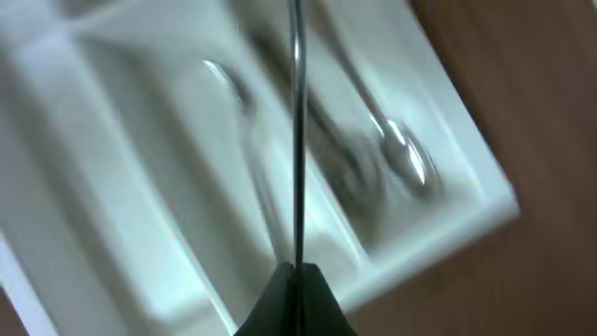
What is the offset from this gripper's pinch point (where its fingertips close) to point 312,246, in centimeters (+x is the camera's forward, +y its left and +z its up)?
(16.0, -1.5, -3.3)

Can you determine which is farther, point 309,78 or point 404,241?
point 309,78

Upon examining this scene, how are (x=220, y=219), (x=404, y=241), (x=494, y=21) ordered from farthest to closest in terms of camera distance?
(x=494, y=21), (x=220, y=219), (x=404, y=241)

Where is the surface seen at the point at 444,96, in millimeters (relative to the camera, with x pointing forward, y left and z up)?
(244, -121, 57)

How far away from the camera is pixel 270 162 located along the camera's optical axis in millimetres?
266

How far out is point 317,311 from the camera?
6.3 cm

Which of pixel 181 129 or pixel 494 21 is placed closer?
pixel 181 129

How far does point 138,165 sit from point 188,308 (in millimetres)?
127

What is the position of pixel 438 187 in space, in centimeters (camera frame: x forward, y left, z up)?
(25.3, -12.0, -1.7)

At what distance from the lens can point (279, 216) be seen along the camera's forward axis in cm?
26.1

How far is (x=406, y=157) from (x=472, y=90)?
3.54 inches

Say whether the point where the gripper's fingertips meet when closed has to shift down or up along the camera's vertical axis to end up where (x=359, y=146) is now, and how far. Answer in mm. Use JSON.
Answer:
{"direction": "up", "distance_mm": 53}

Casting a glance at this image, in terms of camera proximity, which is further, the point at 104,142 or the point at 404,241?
the point at 104,142

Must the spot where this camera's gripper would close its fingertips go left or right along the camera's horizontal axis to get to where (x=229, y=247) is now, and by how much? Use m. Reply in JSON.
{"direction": "left", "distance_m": 0.056}

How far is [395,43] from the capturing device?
0.25m

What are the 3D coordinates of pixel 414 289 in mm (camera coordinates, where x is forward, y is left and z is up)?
(262, -103, -107)

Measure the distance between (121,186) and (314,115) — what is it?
0.576 ft

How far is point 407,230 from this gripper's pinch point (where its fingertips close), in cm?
16.9

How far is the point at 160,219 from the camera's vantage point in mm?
255

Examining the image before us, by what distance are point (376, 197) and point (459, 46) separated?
160mm

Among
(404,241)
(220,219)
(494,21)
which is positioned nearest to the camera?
(404,241)

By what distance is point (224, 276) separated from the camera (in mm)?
253

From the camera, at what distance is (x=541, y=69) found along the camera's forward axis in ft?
0.92

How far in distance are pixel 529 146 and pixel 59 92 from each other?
41.9 centimetres

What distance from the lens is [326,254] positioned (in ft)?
0.83

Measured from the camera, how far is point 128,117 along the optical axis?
256 mm

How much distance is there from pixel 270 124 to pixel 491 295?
0.809 feet
